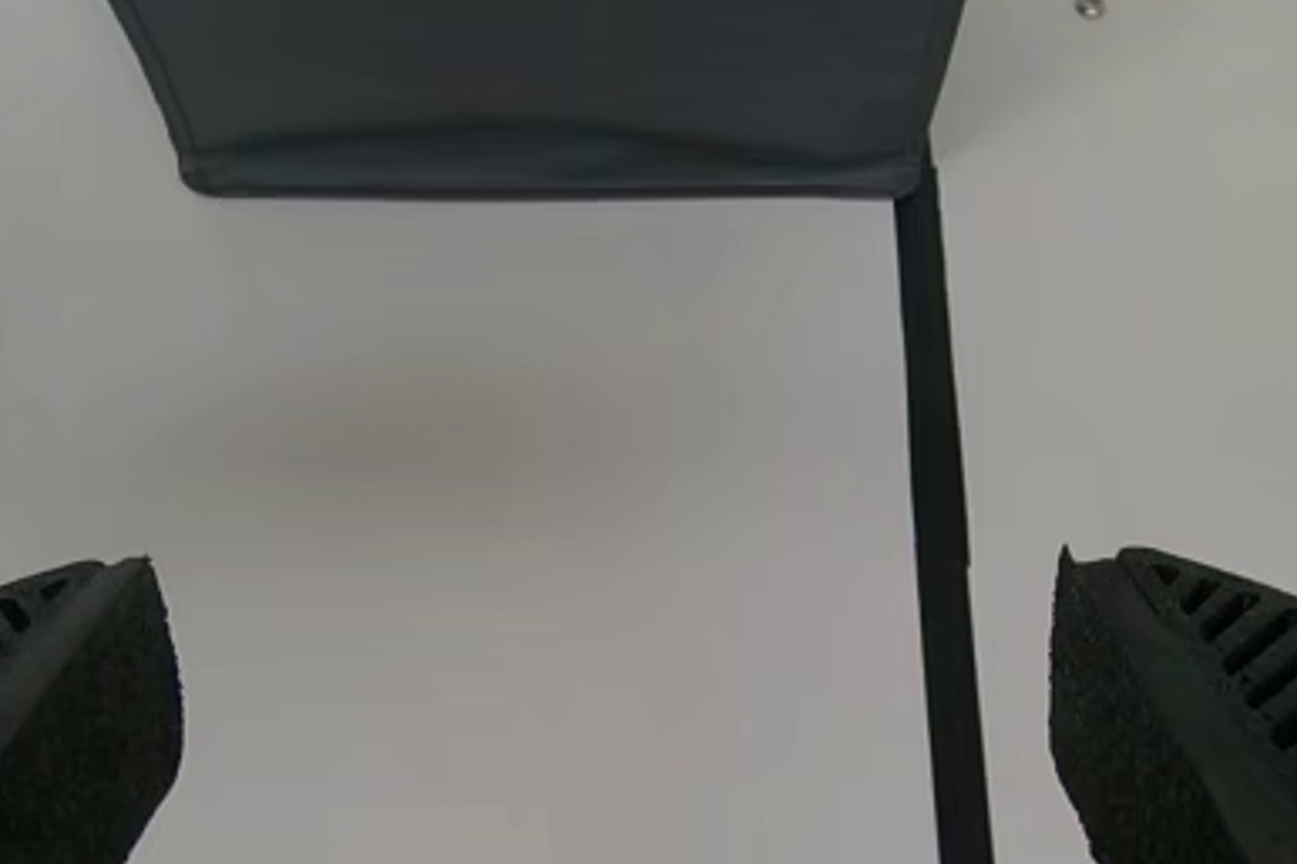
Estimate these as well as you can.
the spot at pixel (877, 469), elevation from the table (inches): 0.0
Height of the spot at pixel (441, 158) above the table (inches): 0.8
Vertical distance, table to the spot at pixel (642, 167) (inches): 0.8
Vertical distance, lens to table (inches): 16.9
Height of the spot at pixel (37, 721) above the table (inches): 13.4
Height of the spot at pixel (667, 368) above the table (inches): 0.0
